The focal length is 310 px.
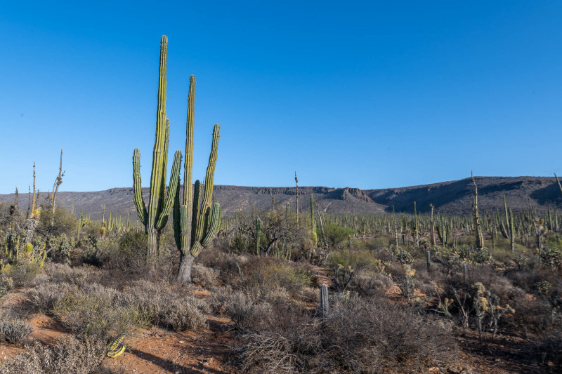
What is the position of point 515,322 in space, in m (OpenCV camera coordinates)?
(5.44, 3.14, 7.17)

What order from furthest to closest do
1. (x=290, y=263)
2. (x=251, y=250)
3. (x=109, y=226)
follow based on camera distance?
(x=109, y=226) > (x=251, y=250) > (x=290, y=263)

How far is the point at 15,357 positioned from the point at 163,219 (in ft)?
22.6

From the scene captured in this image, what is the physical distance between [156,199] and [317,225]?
62.1 ft

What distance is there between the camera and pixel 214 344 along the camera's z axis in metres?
5.75

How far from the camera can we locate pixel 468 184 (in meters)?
76.2

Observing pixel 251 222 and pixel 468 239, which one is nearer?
pixel 251 222

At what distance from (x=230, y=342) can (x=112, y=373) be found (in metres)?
2.19

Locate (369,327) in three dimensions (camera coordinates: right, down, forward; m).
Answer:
(1.31, 2.09, 4.61)

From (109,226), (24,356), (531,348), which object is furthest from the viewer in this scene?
(109,226)

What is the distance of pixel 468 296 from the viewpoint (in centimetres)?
886

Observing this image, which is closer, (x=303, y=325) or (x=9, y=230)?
(x=303, y=325)

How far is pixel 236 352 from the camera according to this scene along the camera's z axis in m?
5.08

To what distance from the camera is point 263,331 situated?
15.6 ft

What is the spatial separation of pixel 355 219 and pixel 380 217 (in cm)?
730

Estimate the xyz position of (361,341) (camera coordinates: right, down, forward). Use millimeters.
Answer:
(1171, 2250, 4508)

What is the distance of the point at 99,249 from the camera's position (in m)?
13.5

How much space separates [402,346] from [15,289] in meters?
10.2

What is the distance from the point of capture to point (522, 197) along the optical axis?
2436 inches

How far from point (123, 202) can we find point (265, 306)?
79730 millimetres

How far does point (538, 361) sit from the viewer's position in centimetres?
521

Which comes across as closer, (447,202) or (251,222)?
(251,222)

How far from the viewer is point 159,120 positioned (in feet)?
36.1
